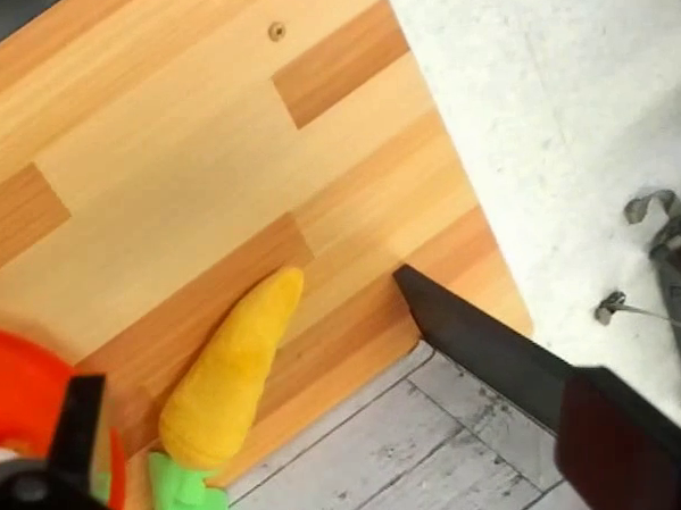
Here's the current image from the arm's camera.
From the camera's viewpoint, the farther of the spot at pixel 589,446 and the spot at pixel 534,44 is the spot at pixel 534,44.
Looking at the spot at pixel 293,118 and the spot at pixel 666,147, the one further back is the spot at pixel 666,147.
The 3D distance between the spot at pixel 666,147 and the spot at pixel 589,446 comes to 121 cm.
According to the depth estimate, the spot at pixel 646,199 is 128 cm from the camera.
